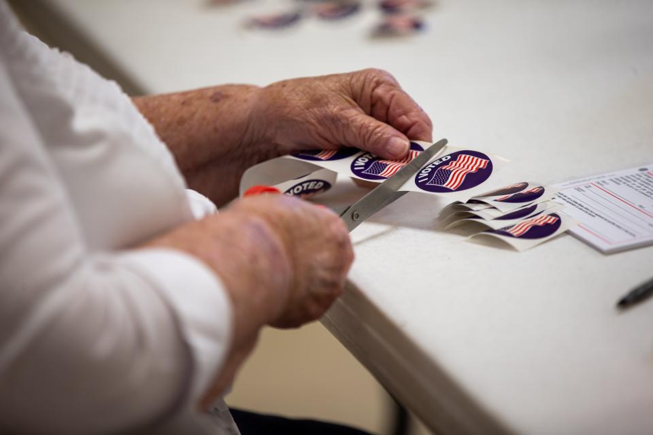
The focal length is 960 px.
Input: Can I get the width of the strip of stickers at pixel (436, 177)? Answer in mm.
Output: Roughly 48 millimetres.
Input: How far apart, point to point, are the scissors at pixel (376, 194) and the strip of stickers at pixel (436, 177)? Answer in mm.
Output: 41 millimetres
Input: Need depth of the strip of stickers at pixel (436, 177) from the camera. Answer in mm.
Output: 600 millimetres.
